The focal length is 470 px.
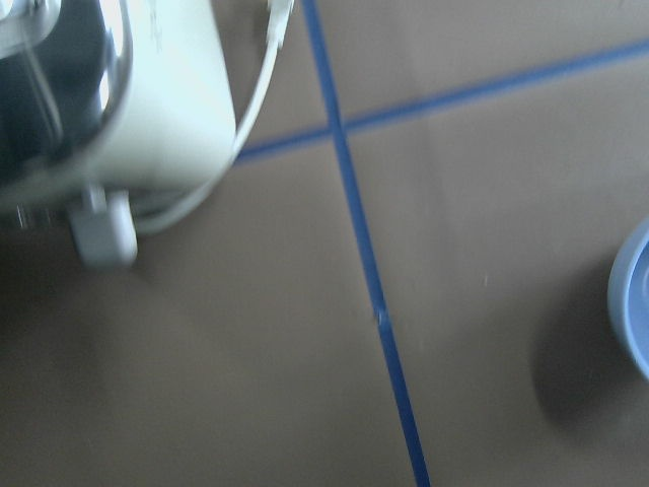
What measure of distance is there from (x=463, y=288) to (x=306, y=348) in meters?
0.119

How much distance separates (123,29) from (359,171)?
19.6 cm

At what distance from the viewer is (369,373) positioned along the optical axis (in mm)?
338

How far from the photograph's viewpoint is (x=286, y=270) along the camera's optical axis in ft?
1.106

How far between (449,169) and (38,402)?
0.347 meters

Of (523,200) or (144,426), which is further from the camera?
(144,426)

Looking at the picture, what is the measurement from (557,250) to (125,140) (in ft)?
0.928

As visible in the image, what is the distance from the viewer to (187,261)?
34.0 centimetres

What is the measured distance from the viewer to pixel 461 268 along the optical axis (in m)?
0.331

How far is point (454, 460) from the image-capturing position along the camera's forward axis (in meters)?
0.339

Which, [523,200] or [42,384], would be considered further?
[42,384]

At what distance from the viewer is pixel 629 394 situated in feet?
1.082

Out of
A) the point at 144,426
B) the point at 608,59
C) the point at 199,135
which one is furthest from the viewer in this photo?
the point at 144,426

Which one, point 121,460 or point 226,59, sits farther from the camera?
point 121,460

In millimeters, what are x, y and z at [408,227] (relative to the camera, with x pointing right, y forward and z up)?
(58, 331, 13)

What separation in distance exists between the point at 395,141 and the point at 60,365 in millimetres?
295

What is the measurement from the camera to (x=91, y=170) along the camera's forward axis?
0.571 ft

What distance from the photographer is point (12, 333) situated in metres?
0.349

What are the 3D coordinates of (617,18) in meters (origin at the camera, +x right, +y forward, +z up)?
(0.197, 0.316, 0.153)

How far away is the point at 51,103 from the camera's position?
0.512 feet

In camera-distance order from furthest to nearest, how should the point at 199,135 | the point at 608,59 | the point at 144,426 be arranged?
the point at 144,426, the point at 608,59, the point at 199,135

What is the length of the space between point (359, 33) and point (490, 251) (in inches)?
6.90

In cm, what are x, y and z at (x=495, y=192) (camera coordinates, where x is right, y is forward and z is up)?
(11.8, 32.7, 3.7)
